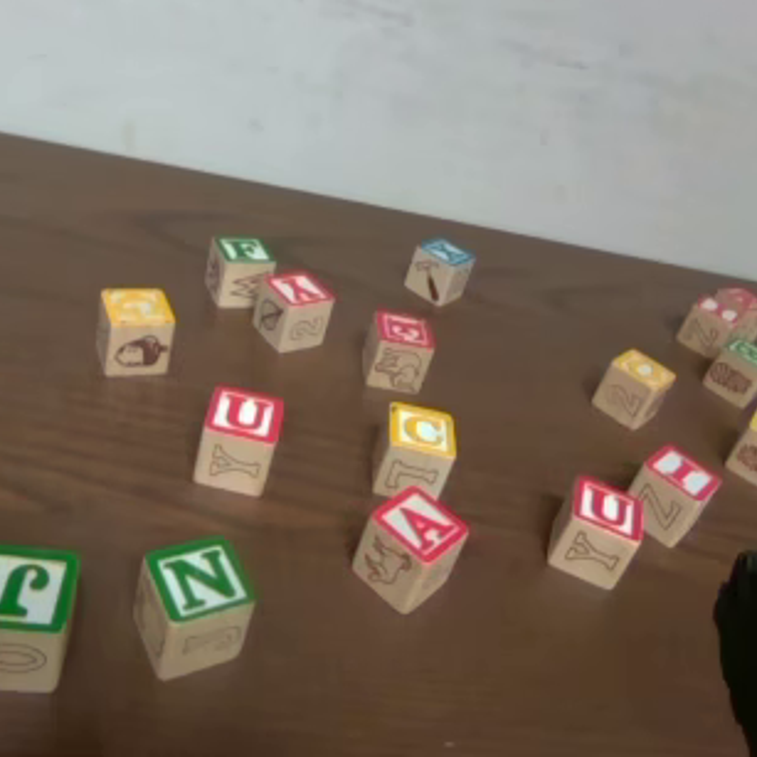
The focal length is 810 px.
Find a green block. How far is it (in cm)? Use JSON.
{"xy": [198, 570], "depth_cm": 26.1}
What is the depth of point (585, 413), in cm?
45.6
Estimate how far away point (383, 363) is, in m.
0.417
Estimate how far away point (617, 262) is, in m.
0.658
